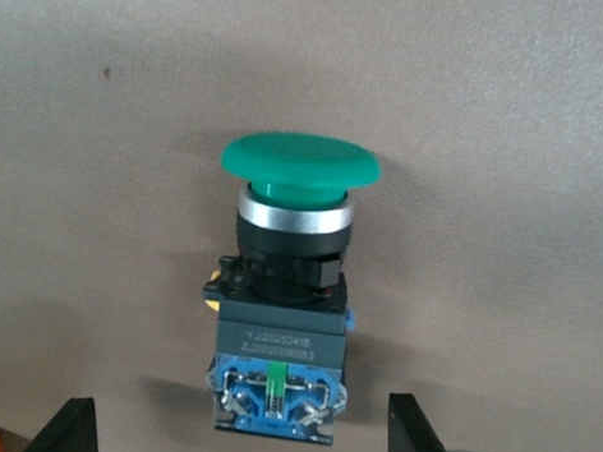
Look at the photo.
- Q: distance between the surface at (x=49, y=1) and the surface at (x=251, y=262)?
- 3.5 inches
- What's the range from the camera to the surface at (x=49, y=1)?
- 5.1 inches
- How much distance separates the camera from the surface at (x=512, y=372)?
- 6.1 inches
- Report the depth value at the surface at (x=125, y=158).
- 5.6 inches
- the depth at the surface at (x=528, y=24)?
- 5.0 inches
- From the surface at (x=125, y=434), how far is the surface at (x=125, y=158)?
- 3.8 inches
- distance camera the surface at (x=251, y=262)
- 4.9 inches
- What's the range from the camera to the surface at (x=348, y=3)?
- 5.0 inches
